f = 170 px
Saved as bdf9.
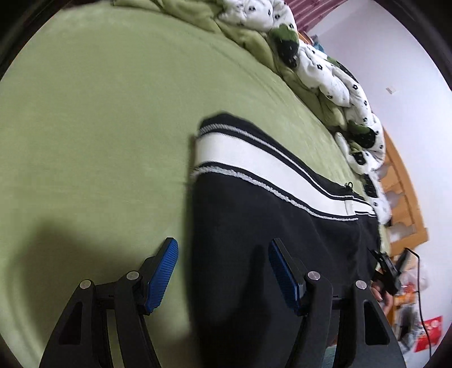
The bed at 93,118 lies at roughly 10.5cm from the camera.
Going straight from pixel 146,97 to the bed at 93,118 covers 6.2cm.
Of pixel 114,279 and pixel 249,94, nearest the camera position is pixel 114,279.
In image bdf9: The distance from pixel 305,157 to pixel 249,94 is 16.8cm.
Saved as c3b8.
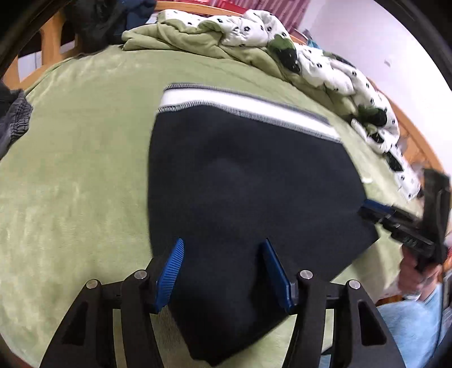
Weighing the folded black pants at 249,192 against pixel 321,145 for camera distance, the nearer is the folded black pants at 249,192.
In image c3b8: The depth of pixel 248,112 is 20.9cm.
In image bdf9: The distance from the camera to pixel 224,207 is 12.6cm.
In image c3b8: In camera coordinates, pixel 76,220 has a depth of 11.9cm.
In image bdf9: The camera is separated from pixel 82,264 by 7.1cm.
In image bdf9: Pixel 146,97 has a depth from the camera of 14.5cm.
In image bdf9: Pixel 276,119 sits 30.8cm from the camera.
